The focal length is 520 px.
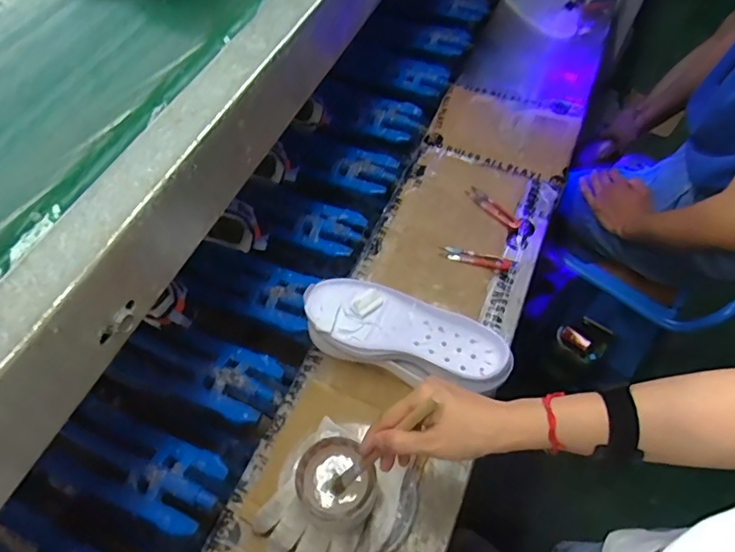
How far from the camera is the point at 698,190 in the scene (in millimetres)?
842

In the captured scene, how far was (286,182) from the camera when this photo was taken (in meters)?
0.842

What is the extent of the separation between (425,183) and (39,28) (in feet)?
1.819

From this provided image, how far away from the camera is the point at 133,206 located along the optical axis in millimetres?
316

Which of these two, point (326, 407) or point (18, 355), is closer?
point (18, 355)

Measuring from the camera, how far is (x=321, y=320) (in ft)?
2.019

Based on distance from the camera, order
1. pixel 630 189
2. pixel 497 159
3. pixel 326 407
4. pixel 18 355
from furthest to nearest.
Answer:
pixel 630 189 → pixel 497 159 → pixel 326 407 → pixel 18 355

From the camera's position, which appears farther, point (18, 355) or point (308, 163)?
point (308, 163)

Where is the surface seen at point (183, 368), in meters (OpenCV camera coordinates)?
(-0.246, 0.124, 0.692)

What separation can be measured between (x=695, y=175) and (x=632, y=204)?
0.333 ft

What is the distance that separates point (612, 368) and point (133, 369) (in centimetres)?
98.2

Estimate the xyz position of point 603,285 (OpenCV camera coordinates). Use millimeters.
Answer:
(459, 18, 1006)

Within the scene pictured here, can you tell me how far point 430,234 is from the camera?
0.776 metres

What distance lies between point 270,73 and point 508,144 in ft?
1.888

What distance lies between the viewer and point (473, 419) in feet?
1.403

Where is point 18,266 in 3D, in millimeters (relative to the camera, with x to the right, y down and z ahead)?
(-195, -5, 290)

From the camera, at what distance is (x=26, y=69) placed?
0.393 m

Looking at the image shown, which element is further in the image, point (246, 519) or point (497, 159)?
point (497, 159)

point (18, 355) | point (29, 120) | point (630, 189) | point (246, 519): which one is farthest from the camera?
point (630, 189)

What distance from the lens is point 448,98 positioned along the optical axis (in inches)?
37.66

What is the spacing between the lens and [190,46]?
40.5cm

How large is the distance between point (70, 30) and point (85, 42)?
0.025m

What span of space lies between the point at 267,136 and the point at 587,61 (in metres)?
0.853
